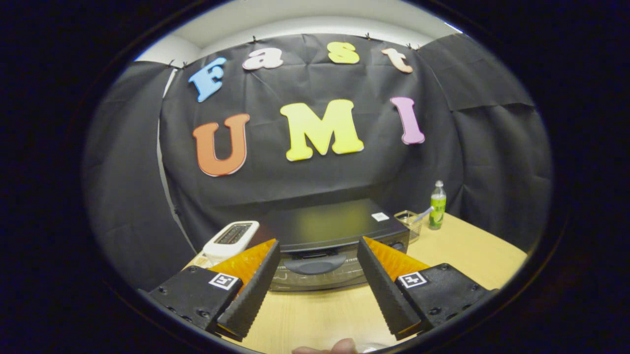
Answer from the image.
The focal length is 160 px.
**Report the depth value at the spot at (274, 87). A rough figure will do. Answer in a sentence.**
In camera coordinates, the spot at (274, 87) has a depth of 62 centimeters.

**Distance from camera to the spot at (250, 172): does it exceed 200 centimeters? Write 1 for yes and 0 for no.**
0

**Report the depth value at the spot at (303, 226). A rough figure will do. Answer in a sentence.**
The depth of the spot at (303, 226) is 35 centimeters.

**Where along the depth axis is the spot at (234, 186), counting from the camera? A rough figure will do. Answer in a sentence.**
The estimated depth of the spot at (234, 186) from the camera is 65 centimeters.

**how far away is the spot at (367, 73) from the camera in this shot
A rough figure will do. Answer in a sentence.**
The spot at (367, 73) lies at roughly 64 centimeters from the camera.

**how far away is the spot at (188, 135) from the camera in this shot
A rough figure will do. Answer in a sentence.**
The spot at (188, 135) is at a depth of 58 centimeters.

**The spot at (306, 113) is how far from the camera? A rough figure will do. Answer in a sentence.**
The estimated depth of the spot at (306, 113) from the camera is 66 centimeters.

